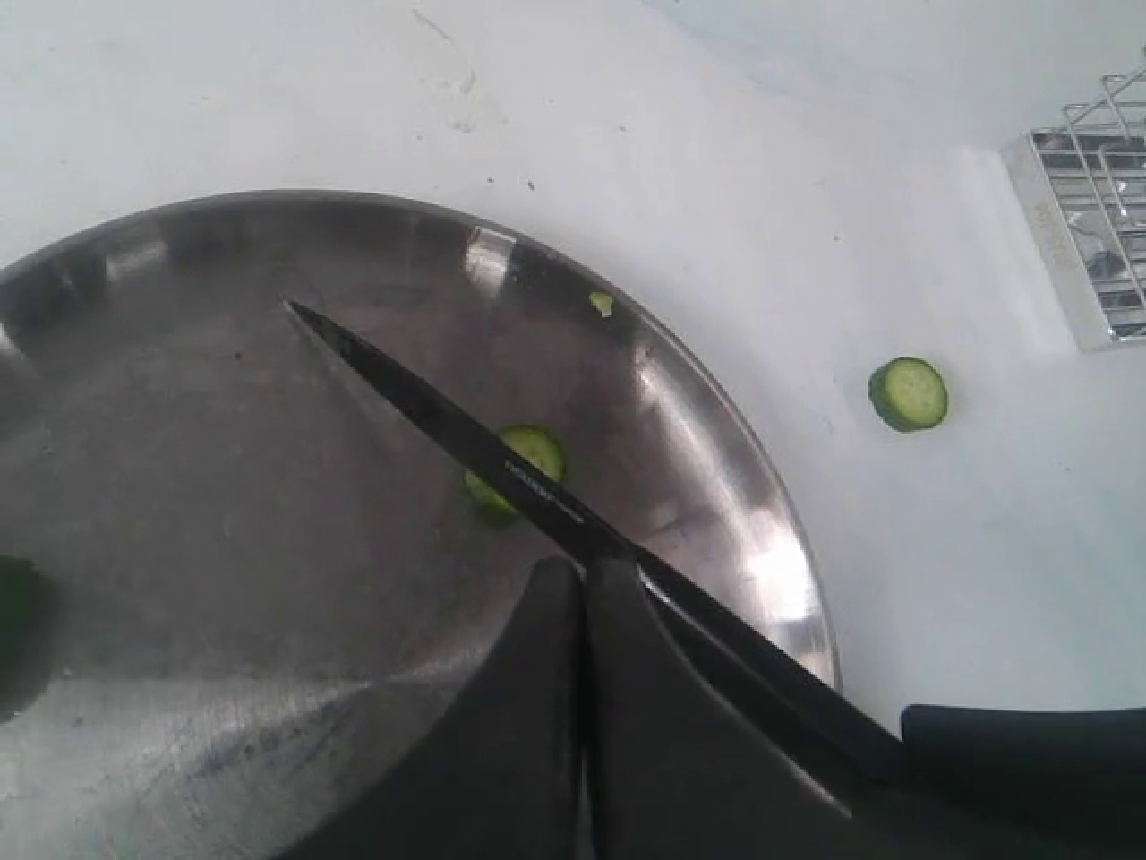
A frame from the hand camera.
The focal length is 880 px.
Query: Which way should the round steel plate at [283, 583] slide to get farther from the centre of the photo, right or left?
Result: Left.
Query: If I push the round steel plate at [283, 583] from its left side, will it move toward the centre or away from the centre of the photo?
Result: Toward the centre.
